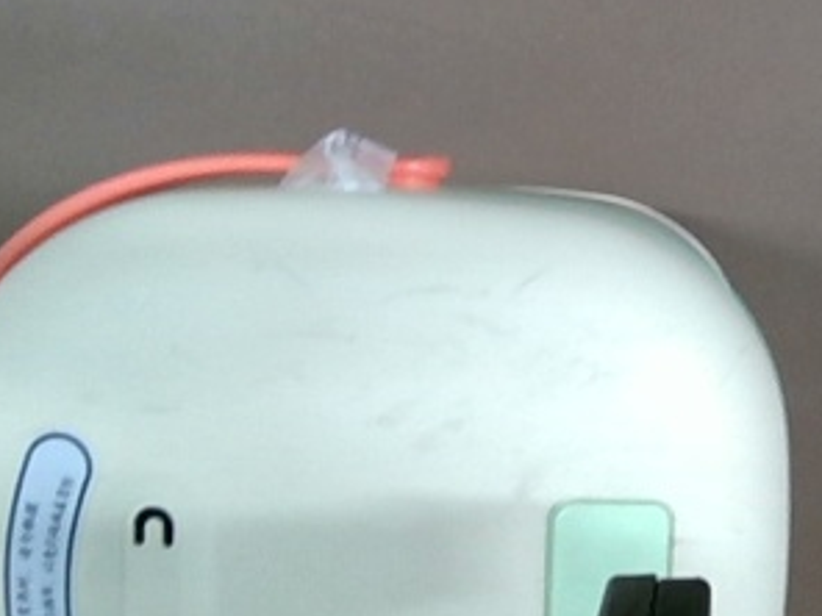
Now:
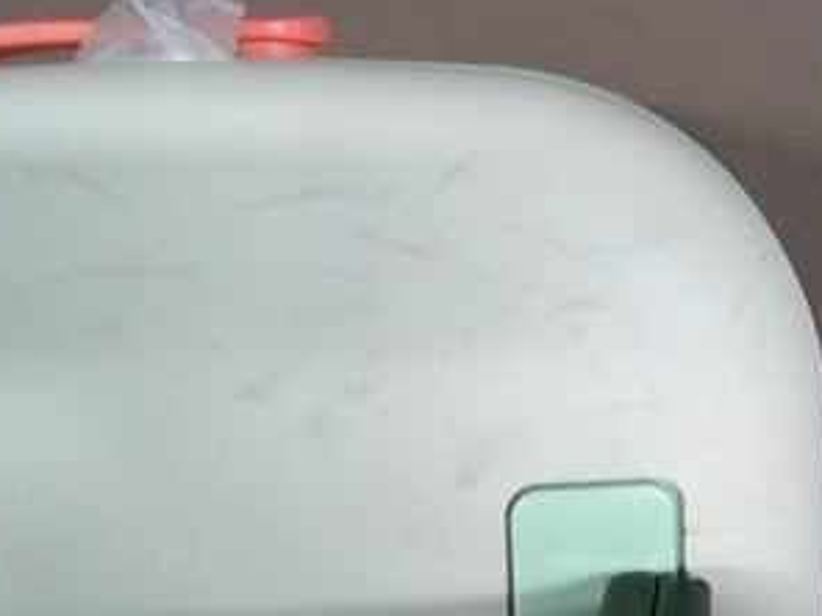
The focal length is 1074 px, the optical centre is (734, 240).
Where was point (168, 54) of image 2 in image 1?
[341, 183]
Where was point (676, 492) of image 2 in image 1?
[669, 511]
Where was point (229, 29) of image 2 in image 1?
[384, 168]
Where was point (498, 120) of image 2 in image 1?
[564, 244]
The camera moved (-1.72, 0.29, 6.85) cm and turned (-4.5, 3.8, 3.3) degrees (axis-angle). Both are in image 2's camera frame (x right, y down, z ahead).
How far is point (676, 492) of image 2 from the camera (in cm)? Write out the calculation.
Match in image 1: (669, 511)
Lens distortion: small
Without the rotation = (669, 511) rotated by (4.5, -3.8, -3.3) degrees = (612, 429)
Shift in x = 612 - 676 = -64 px
Pixels from centre = 612 - 734 = -122 px
Depth = (focal length * move right - pixels from centre * move ahead) / shift = (1074 * (-1.72) - (-122) * 6.85) / (-64) = (-1847.28 - (-835.7)) / (-64) = -1011.58 / (-64) = 15.8 cm
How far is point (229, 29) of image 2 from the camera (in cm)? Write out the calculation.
Match in image 1: (384, 168)
Lens distortion: small
Without the rotation = (384, 168) rotated by (4.5, -3.8, -3.3) degrees = (294, 103)
Shift in y = 103 - 29 = 74 px
Pixels from centre = 103 - 240 = -137 px
Depth = (focal length * move down - pixels from centre * move ahead) / shift = (1074 * 0.29 - (-137) * 6.85) / 74 = (311.46 - (-938.45)) / 74 = 1249.91 / 74 = 16.9 cm
